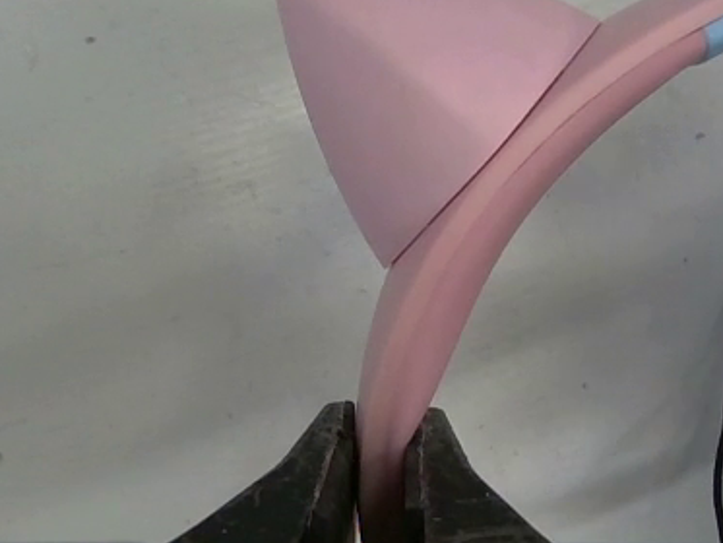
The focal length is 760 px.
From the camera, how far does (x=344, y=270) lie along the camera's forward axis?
0.786 ft

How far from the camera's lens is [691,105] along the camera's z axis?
24.9cm

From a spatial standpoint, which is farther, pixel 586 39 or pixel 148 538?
pixel 148 538

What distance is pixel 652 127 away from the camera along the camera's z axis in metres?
0.248

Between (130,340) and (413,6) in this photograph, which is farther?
(130,340)

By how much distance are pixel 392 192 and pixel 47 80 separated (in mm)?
153

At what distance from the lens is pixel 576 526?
0.833 ft

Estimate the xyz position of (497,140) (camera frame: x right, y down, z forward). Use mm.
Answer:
(18, -18, 104)

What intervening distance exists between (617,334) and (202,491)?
0.477 ft

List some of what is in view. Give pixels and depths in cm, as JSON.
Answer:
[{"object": "pink headband", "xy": [450, 216], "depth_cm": 10.8}]

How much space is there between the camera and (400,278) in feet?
0.383

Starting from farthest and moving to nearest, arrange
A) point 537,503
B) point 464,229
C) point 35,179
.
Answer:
1. point 537,503
2. point 35,179
3. point 464,229

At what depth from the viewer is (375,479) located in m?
0.122

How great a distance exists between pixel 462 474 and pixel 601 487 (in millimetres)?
173

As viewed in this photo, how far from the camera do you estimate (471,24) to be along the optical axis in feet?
0.361

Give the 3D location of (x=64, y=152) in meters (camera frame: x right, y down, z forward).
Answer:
(-0.085, -0.034, 0.229)

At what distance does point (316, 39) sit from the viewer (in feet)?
0.377

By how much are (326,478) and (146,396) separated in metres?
0.147
